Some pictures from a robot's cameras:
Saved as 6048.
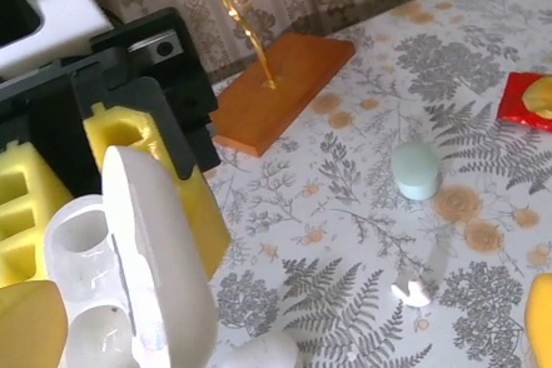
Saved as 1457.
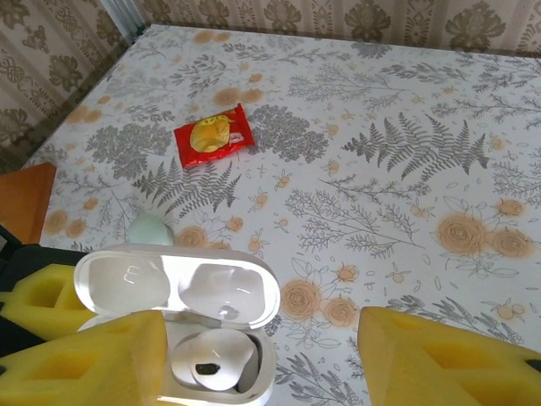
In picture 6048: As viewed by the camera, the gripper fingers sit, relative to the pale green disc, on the left.
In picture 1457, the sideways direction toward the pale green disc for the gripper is left.
